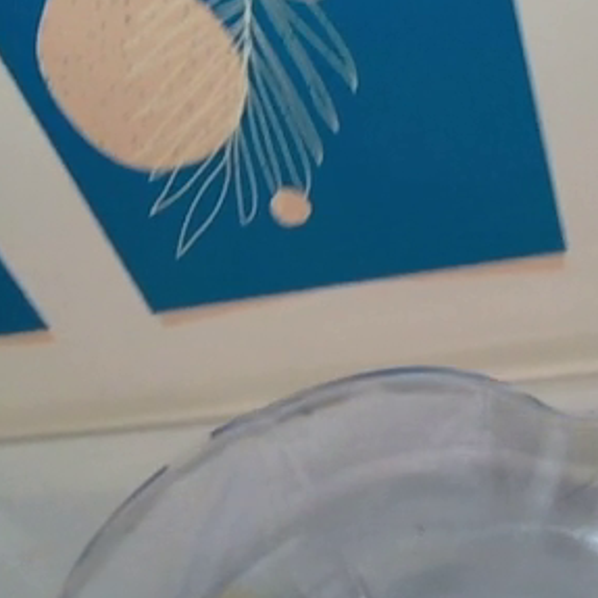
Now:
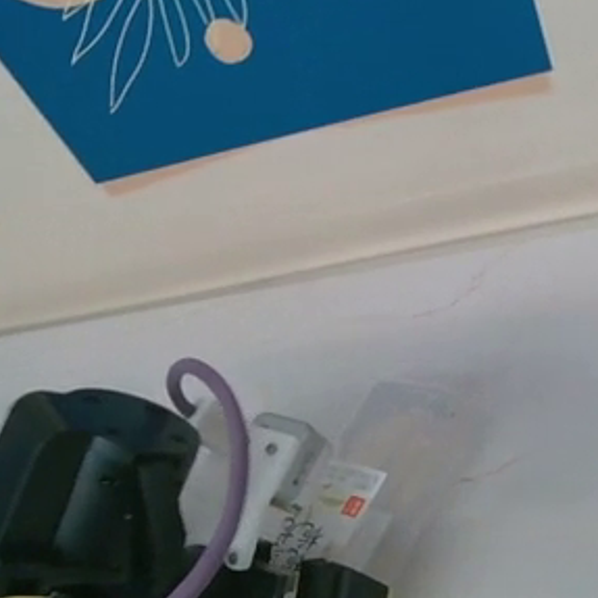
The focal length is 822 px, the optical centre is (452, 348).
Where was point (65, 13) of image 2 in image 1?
[152, 175]
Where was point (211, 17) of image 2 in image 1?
[278, 188]
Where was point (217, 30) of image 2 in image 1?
[282, 199]
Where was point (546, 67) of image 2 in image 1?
[562, 248]
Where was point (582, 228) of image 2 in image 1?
[585, 386]
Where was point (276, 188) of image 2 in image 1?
[314, 330]
